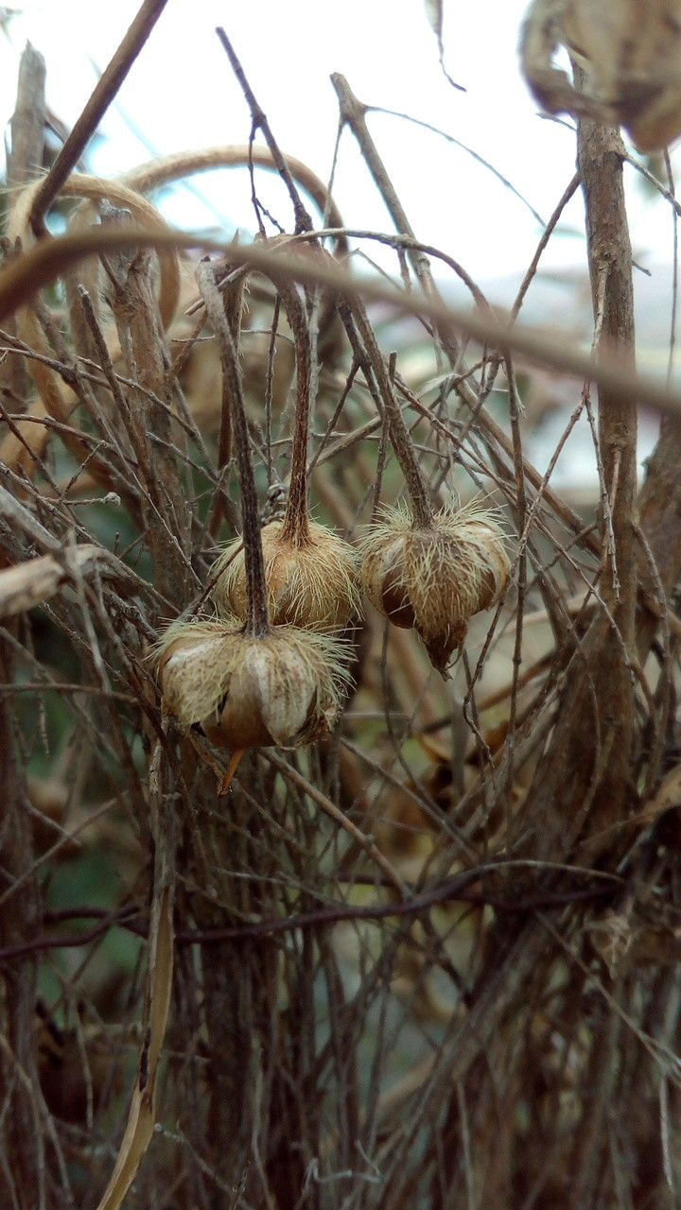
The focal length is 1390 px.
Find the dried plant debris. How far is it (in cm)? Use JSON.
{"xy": [253, 682], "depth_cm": 12.9}
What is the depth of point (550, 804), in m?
0.191
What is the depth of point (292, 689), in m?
0.130
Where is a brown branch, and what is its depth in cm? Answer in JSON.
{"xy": [611, 633], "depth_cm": 18.0}
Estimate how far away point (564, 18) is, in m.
0.111
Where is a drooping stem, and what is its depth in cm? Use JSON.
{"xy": [244, 457], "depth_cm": 12.9}
